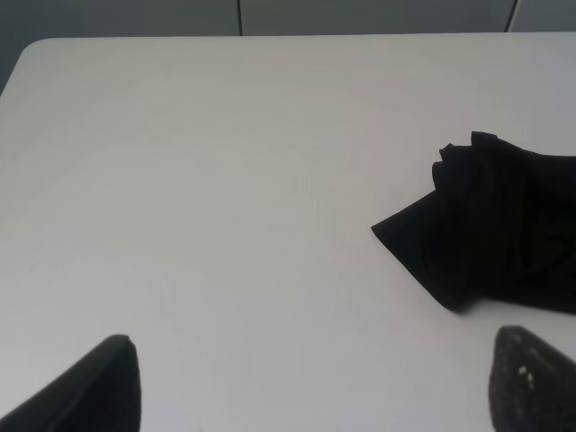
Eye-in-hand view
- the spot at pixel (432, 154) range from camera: 0.559 m
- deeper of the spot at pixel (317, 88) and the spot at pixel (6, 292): The spot at pixel (317, 88)
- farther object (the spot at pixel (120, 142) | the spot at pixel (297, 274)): The spot at pixel (120, 142)
